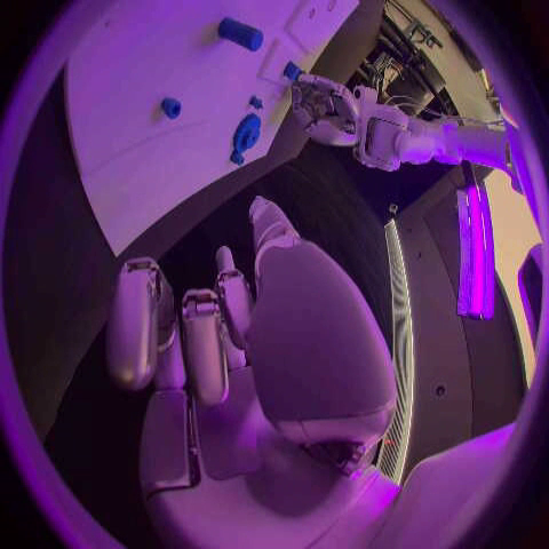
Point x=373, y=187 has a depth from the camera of 1993 millimetres.
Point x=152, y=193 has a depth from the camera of 143 millimetres.
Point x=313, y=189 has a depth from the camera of 1411 millimetres.
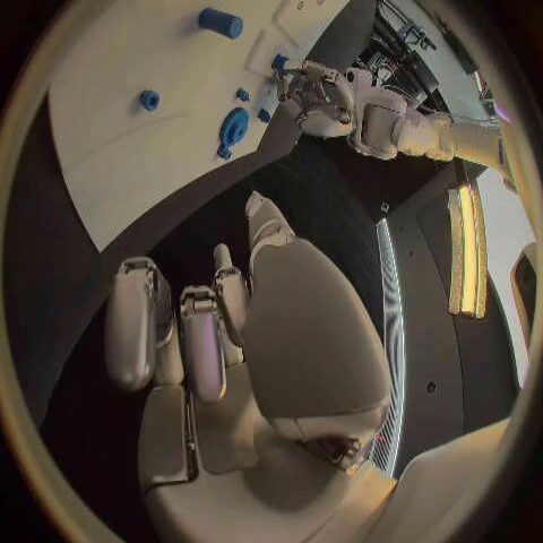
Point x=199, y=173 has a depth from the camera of 236 millimetres.
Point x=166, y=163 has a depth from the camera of 152 millimetres.
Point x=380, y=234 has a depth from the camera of 2011 millimetres.
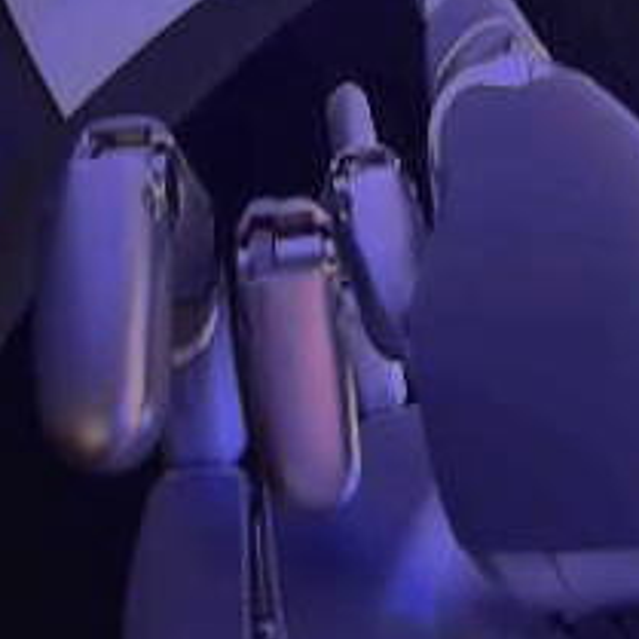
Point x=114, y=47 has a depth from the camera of 181 millimetres.
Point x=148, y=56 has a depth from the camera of 217 millimetres.
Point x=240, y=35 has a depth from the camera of 279 millimetres.
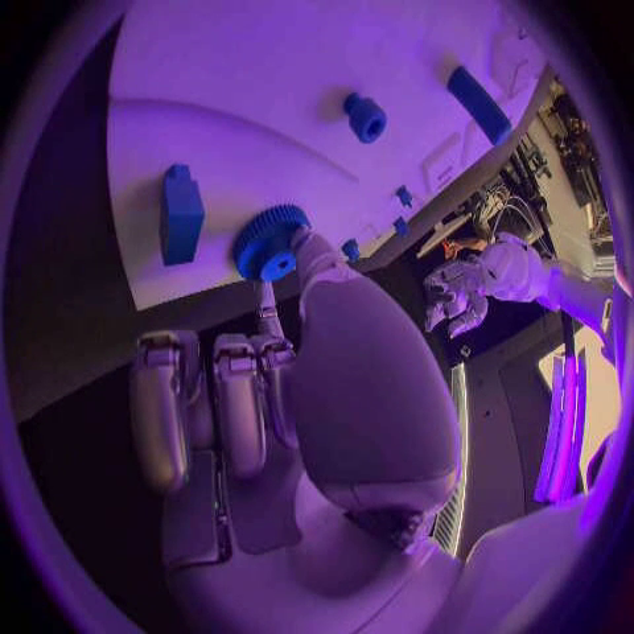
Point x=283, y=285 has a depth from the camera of 252 millimetres.
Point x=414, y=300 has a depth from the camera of 1883 millimetres.
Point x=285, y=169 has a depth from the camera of 77 millimetres.
